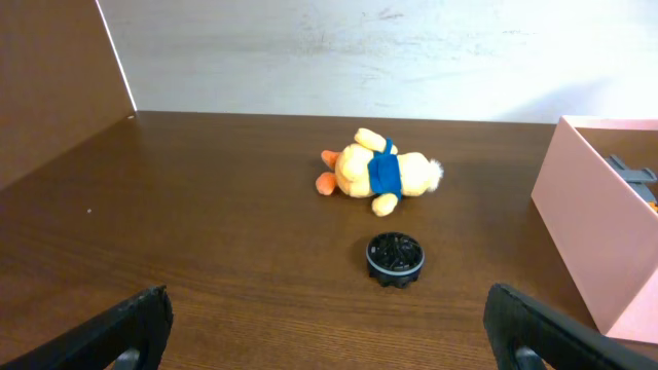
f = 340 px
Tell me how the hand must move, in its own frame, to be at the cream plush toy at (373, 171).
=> right 4.9 cm, down 7.9 cm and forward 27.7 cm
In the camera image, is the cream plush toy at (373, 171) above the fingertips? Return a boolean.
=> true
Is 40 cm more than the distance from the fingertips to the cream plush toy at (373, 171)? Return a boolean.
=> true
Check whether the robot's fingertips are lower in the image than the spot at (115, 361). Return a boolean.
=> false
